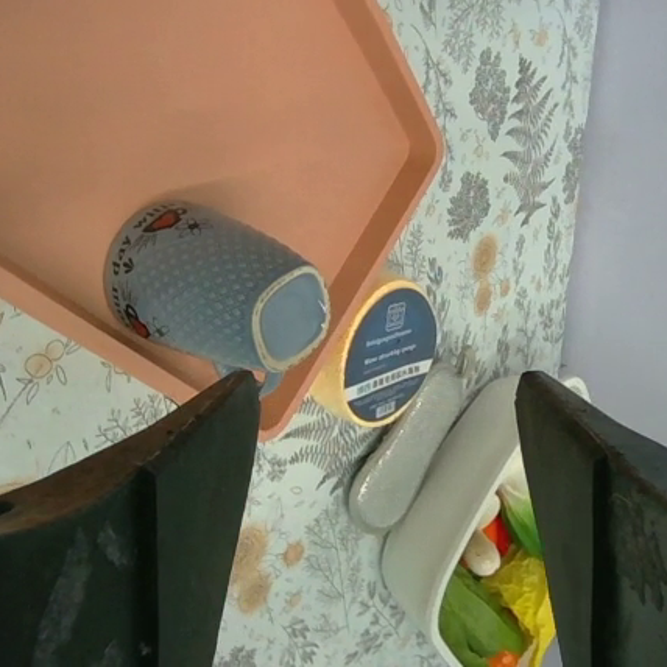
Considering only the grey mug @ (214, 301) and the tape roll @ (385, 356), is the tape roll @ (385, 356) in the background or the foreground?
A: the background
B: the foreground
A
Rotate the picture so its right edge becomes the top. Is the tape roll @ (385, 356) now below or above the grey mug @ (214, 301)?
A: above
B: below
A
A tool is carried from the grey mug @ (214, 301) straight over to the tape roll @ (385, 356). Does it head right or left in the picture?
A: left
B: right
B
